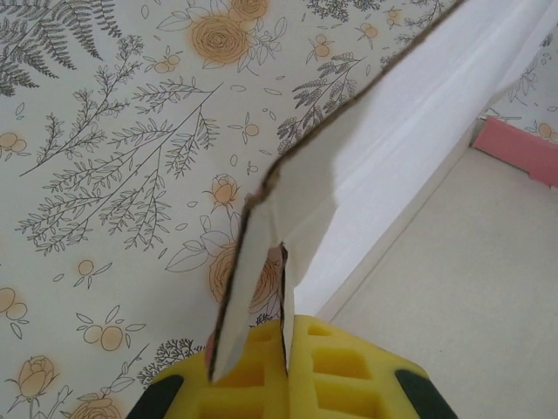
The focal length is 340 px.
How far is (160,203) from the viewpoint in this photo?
8.23 inches

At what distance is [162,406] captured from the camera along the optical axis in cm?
5.5

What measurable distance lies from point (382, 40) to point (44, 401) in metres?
0.325

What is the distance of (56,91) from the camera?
0.719 feet

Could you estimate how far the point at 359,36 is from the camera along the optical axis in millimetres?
270

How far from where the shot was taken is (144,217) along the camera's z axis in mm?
205

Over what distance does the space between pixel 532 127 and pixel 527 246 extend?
10.8cm

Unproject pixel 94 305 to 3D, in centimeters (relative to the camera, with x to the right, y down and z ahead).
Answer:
(-10.4, 5.3, 18.8)

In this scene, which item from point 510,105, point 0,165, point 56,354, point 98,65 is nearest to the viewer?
point 56,354

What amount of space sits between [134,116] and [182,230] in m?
0.084

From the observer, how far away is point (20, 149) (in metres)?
0.205

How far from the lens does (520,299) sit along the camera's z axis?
0.702ft

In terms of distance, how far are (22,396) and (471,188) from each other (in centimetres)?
29.4

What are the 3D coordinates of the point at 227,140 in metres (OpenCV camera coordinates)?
(-0.037, -0.047, 0.228)

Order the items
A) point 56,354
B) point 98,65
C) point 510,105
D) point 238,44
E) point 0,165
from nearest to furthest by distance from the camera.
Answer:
point 56,354
point 0,165
point 98,65
point 238,44
point 510,105

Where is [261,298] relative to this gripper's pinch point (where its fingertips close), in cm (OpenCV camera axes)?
(-1.4, 1.8, 10.8)

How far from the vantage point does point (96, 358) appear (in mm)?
180

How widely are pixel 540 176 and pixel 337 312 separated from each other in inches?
6.82

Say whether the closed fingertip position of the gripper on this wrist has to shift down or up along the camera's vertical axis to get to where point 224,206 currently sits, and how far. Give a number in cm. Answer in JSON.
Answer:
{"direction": "up", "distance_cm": 3.7}

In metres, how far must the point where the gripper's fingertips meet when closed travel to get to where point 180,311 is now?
0.119

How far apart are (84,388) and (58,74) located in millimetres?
194

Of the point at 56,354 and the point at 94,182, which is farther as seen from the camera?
the point at 94,182

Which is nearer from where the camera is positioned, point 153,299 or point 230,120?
point 153,299

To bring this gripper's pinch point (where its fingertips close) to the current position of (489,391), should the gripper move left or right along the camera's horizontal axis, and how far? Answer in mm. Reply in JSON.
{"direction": "right", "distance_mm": 118}

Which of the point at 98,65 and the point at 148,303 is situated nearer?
the point at 148,303

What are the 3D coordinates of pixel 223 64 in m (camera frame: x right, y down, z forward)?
(-0.042, -0.105, 0.244)

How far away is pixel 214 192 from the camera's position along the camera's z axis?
0.216 metres
